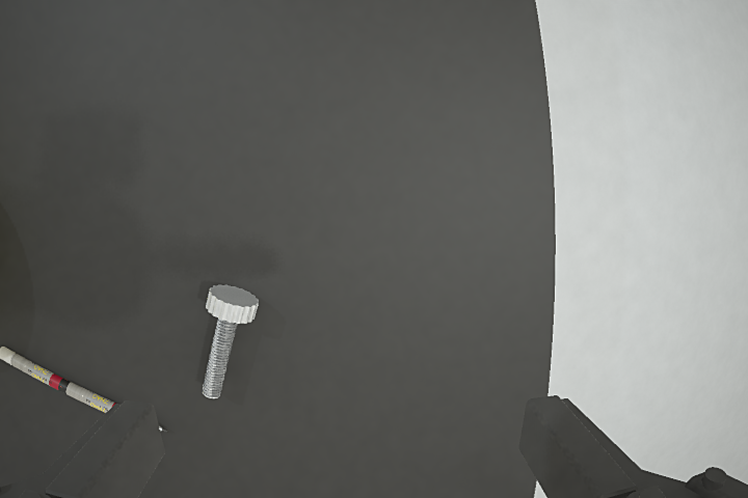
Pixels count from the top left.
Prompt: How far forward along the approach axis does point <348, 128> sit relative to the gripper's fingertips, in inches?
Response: 6 in along the approach axis.

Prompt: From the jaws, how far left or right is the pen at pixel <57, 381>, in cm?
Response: For the pen at pixel <57, 381>: 21 cm left.

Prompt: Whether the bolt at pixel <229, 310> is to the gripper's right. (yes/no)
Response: no

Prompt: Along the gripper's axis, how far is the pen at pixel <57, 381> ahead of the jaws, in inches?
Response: The pen at pixel <57, 381> is 6 in ahead.

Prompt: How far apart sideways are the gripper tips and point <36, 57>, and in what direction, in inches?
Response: 8 in left or so.

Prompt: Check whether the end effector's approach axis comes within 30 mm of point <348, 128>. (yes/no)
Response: no

